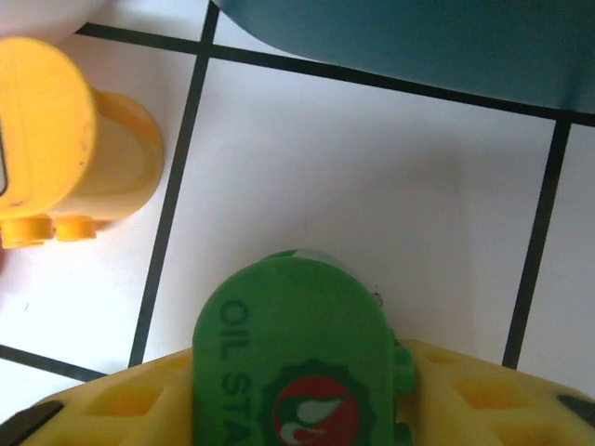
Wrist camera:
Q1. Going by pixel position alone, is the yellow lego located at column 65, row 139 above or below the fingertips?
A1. above

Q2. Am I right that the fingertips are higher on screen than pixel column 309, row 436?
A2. yes

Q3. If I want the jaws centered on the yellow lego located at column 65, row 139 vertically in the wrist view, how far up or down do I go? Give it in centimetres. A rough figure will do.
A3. up by 6

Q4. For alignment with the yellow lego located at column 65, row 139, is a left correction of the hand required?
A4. yes

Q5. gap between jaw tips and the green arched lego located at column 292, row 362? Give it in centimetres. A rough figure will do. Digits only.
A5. 3

